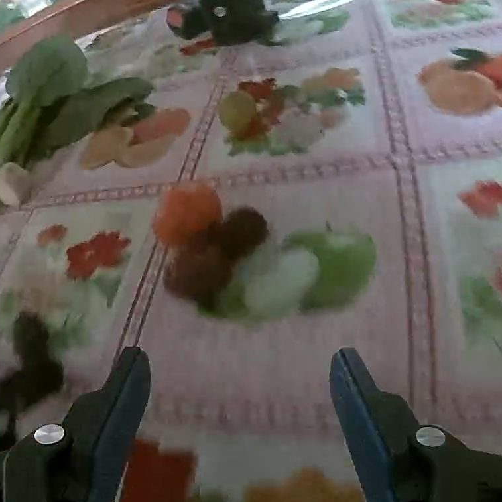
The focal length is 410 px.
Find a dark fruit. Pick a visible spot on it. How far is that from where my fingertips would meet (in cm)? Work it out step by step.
Where the fingertips would meet: at (238, 364), depth ≈ 12.9 cm
Dark fruit: at (195, 274), depth ≈ 17.0 cm
Forward = object depth - fingertip depth = 17.0 - 12.9 = 4.1 cm
Right of the fingertips ≈ -1.7 cm
Down from the fingertips ≈ -2.7 cm
Total distance = √(forward² + right² + down²) = √(4.1² + (-1.7)² + (-2.7)²) = 5.2 cm
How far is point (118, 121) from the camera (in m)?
0.304
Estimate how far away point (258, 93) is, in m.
0.270
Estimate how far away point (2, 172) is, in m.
0.264
